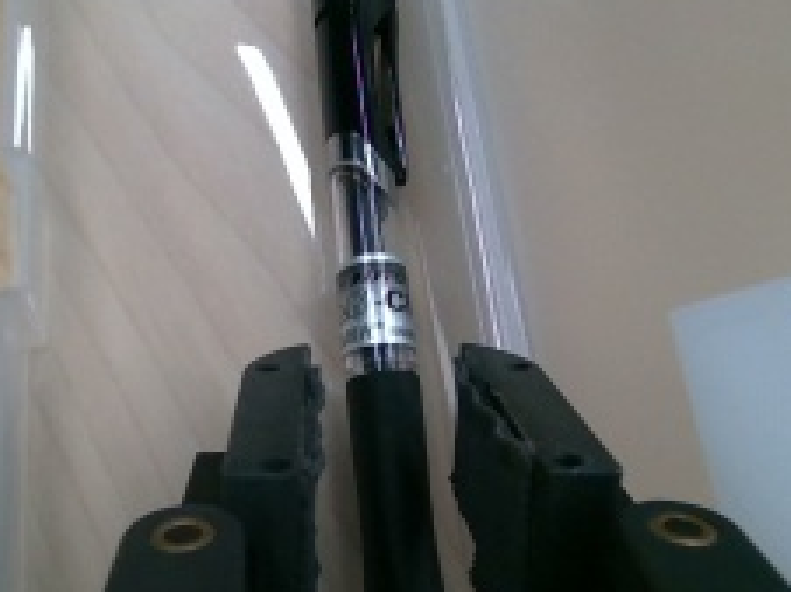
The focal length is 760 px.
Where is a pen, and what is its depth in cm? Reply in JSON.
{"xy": [355, 12], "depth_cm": 13.9}
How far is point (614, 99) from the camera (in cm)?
16.2
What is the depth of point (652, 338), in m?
0.145
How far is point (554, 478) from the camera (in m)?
0.070
